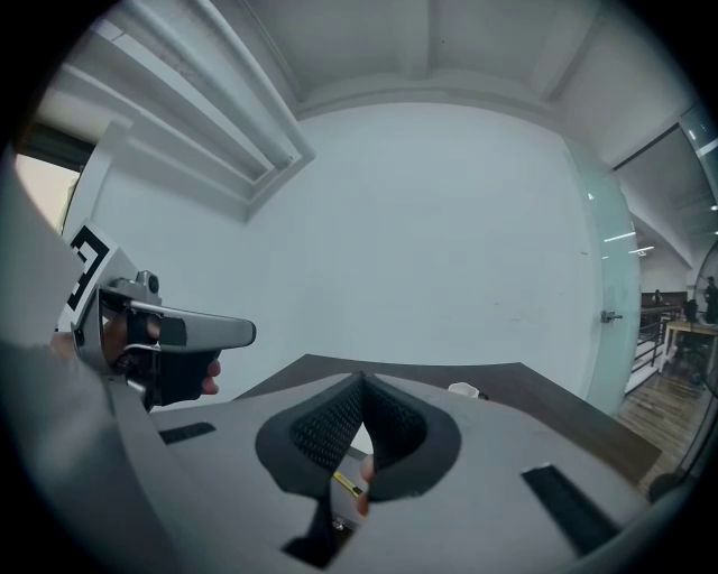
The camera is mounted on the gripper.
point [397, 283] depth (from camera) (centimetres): 88
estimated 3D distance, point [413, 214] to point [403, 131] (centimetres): 67
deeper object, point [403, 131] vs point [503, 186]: point [403, 131]
